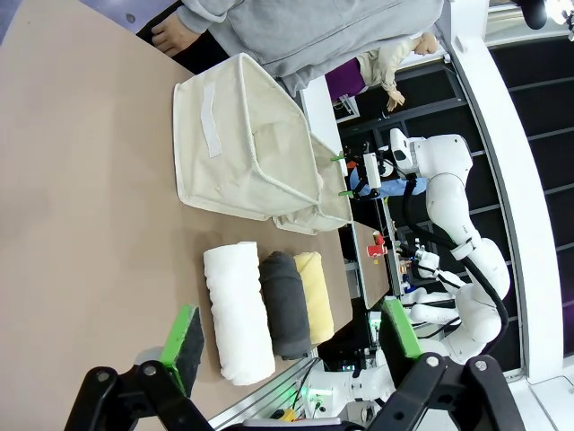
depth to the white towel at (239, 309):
444 mm
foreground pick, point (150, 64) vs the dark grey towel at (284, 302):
point (150, 64)
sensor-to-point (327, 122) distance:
1618 mm
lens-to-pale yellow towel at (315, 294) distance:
726 mm
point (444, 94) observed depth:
4062 mm
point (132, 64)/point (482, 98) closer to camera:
point (132, 64)
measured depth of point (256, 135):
723 mm
